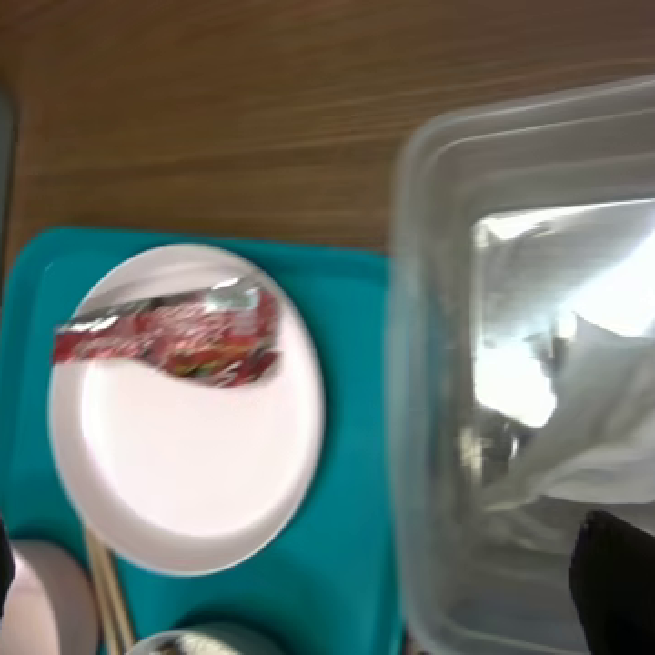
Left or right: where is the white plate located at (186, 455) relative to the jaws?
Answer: Left.
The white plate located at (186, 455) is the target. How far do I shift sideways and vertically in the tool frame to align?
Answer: Left: 6.2cm and down: 14.6cm.
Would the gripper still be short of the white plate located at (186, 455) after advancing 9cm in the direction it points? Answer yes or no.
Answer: Yes.
